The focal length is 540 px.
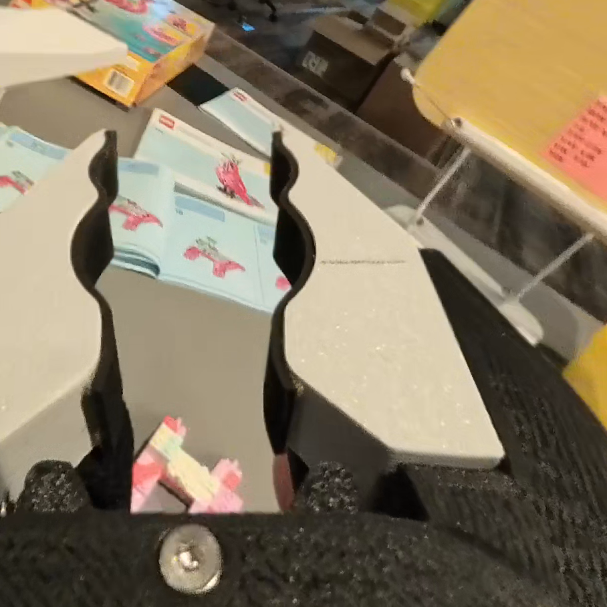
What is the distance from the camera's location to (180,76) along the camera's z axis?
0.719m

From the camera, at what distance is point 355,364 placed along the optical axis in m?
0.080

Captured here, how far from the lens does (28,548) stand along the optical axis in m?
0.053

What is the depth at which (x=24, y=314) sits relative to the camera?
76 mm

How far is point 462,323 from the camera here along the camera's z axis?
0.088 meters

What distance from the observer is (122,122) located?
56.6cm

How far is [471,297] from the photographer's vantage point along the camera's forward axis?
9.3 cm

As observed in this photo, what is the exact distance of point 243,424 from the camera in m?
0.406
